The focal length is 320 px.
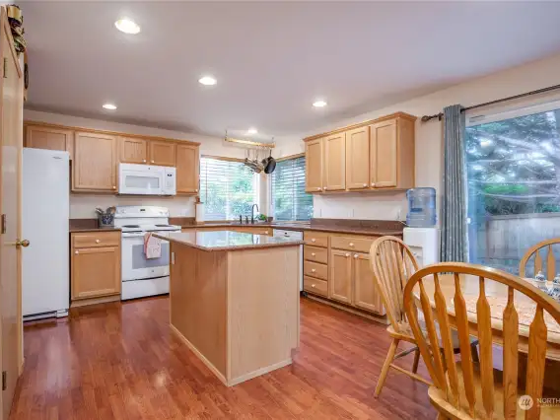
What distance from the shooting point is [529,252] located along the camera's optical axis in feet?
6.55

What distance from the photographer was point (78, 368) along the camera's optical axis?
7.55ft

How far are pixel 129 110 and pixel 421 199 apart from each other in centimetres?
370

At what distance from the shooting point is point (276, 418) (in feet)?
5.81

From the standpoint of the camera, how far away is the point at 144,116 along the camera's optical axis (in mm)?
4356

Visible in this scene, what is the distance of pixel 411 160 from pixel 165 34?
279cm

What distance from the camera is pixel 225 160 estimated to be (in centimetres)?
562

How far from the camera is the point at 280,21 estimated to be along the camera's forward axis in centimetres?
218

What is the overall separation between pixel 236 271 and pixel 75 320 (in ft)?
7.46

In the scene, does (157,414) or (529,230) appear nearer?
(157,414)

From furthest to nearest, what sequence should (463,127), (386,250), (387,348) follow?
(463,127) → (387,348) → (386,250)

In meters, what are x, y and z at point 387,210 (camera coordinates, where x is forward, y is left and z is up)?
(3.98, -1.33, -0.01)

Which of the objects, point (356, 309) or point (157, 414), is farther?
point (356, 309)

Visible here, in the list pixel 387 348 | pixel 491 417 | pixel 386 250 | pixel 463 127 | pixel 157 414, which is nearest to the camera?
pixel 491 417

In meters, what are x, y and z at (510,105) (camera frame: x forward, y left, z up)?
(3.00, -2.12, 0.97)

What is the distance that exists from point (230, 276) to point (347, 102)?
267 centimetres

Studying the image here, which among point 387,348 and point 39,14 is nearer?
point 39,14

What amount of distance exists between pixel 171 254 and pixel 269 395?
63.3 inches

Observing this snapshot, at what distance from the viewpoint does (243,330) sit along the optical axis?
2159 millimetres

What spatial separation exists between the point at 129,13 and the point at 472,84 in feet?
10.2

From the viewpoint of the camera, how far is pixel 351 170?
402 cm

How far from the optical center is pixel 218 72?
2.98m

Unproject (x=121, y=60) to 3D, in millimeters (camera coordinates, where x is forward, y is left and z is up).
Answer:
(2721, 1347, 1270)
